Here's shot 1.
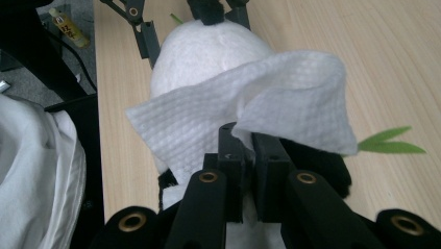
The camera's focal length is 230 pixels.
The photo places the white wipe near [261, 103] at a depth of 10 cm.
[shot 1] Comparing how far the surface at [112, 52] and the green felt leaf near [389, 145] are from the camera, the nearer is the green felt leaf near [389, 145].
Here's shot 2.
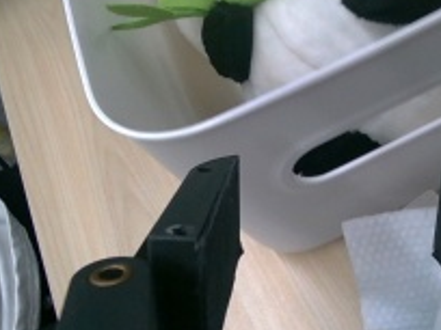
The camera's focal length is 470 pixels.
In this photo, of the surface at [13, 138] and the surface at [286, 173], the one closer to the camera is the surface at [286, 173].
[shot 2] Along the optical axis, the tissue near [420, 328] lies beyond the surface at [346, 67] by 5 cm.
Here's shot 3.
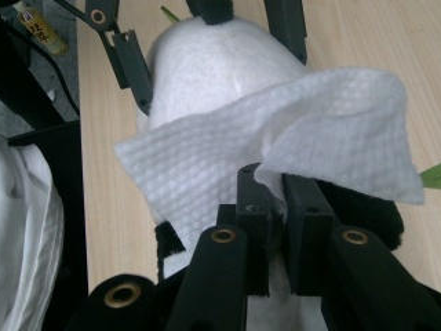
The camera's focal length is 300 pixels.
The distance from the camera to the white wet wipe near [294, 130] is 10 cm.
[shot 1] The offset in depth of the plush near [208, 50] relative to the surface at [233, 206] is 6 cm.
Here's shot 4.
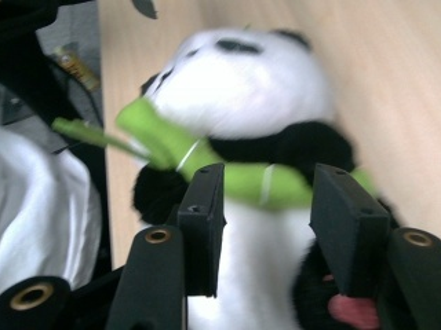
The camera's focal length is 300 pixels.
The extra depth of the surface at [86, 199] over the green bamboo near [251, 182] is 23 cm.
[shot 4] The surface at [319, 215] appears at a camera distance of 10 cm.
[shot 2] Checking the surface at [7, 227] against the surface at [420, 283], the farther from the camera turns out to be the surface at [7, 227].
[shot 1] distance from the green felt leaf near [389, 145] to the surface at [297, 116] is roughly 20 cm
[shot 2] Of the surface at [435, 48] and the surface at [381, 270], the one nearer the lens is the surface at [435, 48].
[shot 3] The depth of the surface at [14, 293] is 29 cm.
